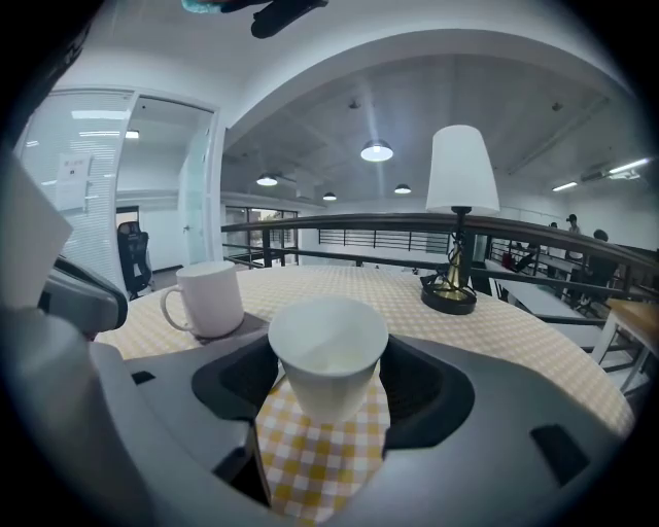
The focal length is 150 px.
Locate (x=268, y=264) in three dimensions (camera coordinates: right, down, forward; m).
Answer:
(-0.559, 0.031, 1.320)

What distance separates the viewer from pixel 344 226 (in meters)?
0.823

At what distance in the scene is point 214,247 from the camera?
143.9 cm

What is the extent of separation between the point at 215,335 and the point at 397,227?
0.733m

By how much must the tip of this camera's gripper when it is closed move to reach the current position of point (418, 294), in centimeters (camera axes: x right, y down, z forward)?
(23.3, 3.6, 26.2)

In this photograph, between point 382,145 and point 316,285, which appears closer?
point 316,285

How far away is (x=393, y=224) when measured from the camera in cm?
68.3

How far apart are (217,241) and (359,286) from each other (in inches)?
66.40

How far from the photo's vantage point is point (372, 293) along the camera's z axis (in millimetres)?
388

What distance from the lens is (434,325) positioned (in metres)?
0.237

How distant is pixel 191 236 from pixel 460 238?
100.43 inches

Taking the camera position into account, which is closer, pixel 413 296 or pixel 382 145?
pixel 413 296

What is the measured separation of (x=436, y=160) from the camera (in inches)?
9.74

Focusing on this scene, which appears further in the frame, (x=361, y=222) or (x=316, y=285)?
(x=361, y=222)

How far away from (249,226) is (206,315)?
1.333m

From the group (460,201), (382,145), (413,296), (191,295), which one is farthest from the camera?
(382,145)

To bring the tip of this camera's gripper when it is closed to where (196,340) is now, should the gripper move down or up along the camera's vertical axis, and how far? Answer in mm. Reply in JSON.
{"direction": "down", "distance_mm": 58}

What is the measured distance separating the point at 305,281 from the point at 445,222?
60.7 centimetres

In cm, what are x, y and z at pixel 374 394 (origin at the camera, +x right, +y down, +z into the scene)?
(4.3, 13.5, 12.5)

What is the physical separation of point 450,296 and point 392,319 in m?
0.143

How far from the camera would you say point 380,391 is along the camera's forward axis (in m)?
0.127

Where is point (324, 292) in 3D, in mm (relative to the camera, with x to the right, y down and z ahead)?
(-17, 84, 399)

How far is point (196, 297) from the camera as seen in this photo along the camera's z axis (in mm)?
158

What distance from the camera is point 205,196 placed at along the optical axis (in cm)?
128.5

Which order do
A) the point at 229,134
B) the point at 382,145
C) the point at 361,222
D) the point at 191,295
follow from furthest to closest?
1. the point at 382,145
2. the point at 229,134
3. the point at 361,222
4. the point at 191,295

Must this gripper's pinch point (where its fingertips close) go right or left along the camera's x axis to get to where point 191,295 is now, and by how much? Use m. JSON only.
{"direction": "left", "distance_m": 0.172}

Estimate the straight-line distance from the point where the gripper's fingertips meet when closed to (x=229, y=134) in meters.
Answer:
2.289
